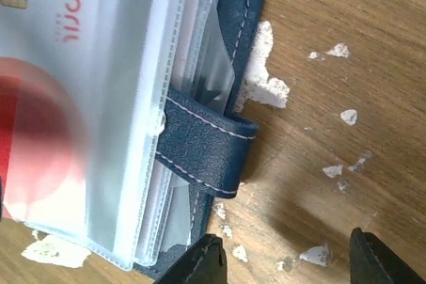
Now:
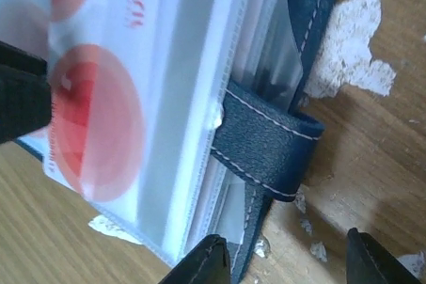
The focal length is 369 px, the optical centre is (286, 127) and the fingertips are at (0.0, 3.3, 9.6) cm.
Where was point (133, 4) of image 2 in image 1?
[64, 18]
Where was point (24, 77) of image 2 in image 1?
out of view
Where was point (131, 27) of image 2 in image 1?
[63, 41]
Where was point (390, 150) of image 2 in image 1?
[291, 156]
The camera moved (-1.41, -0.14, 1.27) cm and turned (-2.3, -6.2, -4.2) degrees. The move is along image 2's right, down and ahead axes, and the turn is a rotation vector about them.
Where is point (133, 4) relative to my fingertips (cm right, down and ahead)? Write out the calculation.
Same point in image 1: (64, 18)
Lens distortion: too large to triangulate
Depth by eye ≈ 10.9 cm
Right of the camera = (x − centre x) × depth ÷ focal length = (133 − 286) × 10.9 ÷ 369 = -4.5 cm
Down from the camera = (y − centre y) × depth ÷ focal length = (4 − 127) × 10.9 ÷ 369 = -3.6 cm
From the fingertips = (right, down, depth) − fingertips = (-4.5, -3.6, 10.9) − (0.0, 3.3, 9.6) = (-4.5, -6.9, 1.3) cm
Would the fingertips close on that exact spot? no
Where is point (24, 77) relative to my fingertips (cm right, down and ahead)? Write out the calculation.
Same point in image 1: out of view, so can't triangulate
Depth by eye ≈ 10.9 cm
Right of the camera = (x − centre x) × depth ÷ focal length = (24 − 286) × 10.9 ÷ 369 = -7.7 cm
Down from the camera = (y − centre y) × depth ÷ focal length = (77 − 127) × 10.9 ÷ 369 = -1.5 cm
From the fingertips = (right, down, depth) − fingertips = (-7.7, -1.5, 10.9) − (0.0, 3.3, 9.6) = (-7.7, -4.8, 1.3) cm
Would the fingertips close on that exact spot? no
